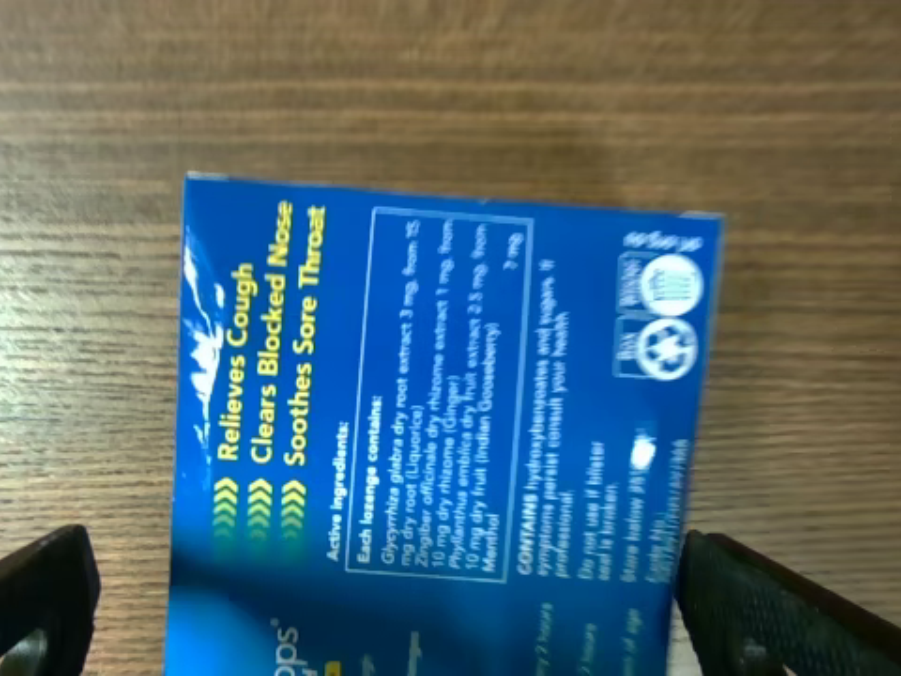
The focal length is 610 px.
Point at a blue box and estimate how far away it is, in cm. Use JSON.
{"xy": [443, 348], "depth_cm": 9.1}
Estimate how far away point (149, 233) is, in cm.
12.2
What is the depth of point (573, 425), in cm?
9.1
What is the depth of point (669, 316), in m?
0.092
